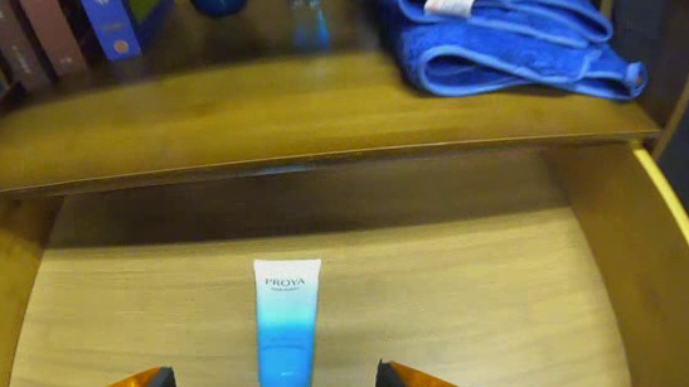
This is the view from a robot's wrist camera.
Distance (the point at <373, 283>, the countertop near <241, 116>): 158 mm
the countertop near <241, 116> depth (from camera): 238 mm
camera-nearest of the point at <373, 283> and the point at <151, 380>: the point at <151, 380>
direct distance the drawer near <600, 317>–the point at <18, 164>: 442 mm
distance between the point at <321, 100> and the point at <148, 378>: 197 mm
